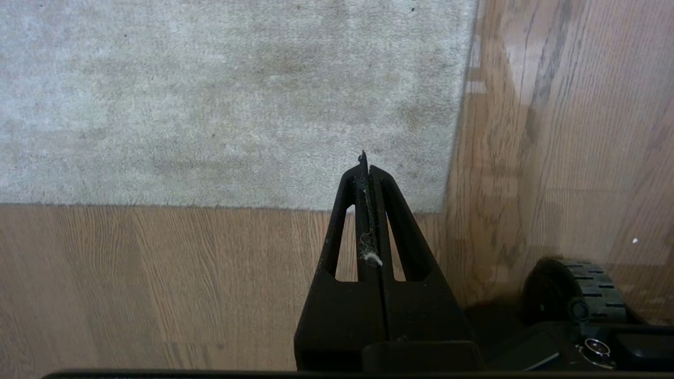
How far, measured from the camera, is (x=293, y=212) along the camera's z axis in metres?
0.520

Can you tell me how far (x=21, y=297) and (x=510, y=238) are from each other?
865mm

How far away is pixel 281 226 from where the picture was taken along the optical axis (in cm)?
53.0

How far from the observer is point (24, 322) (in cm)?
64.4

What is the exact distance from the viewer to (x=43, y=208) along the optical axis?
1.776ft

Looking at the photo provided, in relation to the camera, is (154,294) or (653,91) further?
(154,294)

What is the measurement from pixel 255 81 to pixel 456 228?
14.35 inches

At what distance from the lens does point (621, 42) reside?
0.423 m

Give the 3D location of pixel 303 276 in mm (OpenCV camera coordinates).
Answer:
(-54, 132, 566)

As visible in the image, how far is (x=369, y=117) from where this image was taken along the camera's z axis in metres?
0.454

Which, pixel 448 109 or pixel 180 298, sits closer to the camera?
pixel 448 109

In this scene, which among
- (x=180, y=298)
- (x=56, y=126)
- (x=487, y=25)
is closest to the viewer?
(x=487, y=25)

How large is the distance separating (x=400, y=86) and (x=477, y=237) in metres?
0.267

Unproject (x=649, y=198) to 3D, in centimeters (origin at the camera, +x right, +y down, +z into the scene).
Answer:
(46.7, 0.1, 49.8)

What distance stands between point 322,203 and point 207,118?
0.651 ft

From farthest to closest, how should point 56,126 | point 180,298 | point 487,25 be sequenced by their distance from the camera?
point 180,298, point 56,126, point 487,25

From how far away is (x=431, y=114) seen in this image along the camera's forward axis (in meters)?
0.450

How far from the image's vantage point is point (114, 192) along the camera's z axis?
1.677ft

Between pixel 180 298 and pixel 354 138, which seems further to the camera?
pixel 180 298

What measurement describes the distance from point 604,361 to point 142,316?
0.682 meters

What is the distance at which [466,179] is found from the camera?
1.633 feet

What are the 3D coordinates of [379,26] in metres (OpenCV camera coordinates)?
(0.054, -0.213, 0.416)

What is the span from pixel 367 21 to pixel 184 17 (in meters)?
0.227
